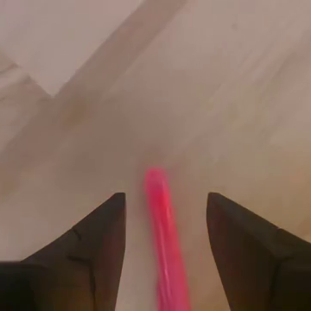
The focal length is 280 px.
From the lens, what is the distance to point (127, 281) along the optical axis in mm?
131

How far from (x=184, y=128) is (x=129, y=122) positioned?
0.025m

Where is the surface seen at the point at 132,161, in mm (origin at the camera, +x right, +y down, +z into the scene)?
(-10, 3, 125)

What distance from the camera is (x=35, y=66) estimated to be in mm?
114

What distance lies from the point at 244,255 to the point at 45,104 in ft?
0.311

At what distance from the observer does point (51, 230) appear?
0.123m

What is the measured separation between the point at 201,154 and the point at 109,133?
0.044 metres

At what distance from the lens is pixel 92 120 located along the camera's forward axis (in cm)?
12.0

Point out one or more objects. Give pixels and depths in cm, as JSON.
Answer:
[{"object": "marker", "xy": [161, 226], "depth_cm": 12.6}]

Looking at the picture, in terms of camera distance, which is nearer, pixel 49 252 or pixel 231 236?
pixel 49 252

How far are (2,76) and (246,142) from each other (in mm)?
112

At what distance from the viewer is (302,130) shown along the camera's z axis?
0.139m

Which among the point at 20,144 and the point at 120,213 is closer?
the point at 120,213

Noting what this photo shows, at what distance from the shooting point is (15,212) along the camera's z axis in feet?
0.390

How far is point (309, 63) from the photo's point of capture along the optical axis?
13.6 centimetres

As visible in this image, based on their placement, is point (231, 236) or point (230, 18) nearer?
point (231, 236)

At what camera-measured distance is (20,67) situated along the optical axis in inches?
4.44

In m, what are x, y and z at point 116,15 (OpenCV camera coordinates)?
(-0.016, -0.060, 0.117)
